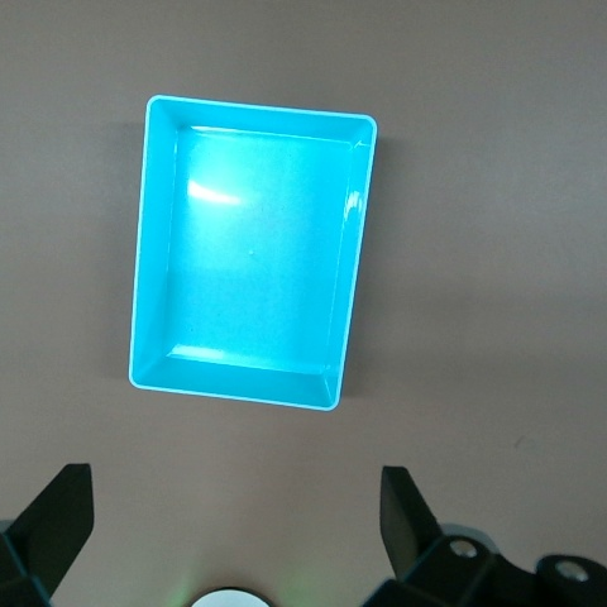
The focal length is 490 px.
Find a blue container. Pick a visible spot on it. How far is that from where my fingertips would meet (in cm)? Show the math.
Where the fingertips would meet: at (236, 494), depth ≈ 16.4 cm
Blue container: at (253, 202), depth ≈ 62.0 cm
Ahead = object depth - fingertip depth = 62.0 - 16.4 = 45.6 cm
Right of the fingertips ≈ -0.7 cm
Down from the fingertips ≈ -19.6 cm
Distance = √(ahead² + right² + down²) = √(45.6² + (-0.7)² + (-19.6)²) = 49.6 cm
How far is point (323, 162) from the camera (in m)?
0.608
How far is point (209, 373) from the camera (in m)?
0.622
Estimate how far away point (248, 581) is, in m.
0.713
